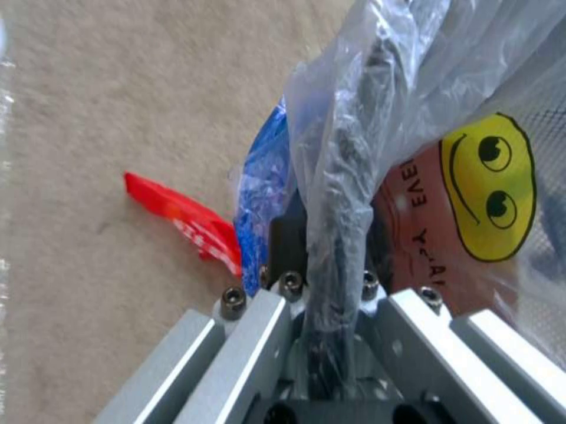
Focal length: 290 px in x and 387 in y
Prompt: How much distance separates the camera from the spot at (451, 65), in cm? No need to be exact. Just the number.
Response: 11

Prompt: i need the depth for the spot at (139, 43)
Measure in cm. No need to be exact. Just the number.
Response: 46

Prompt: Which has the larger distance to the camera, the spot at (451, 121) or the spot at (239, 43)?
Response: spot at (239, 43)

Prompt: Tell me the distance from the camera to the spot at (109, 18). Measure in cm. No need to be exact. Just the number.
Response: 45

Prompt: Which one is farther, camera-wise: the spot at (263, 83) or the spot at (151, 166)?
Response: spot at (263, 83)

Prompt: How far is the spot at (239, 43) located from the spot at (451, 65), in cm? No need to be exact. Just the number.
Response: 52

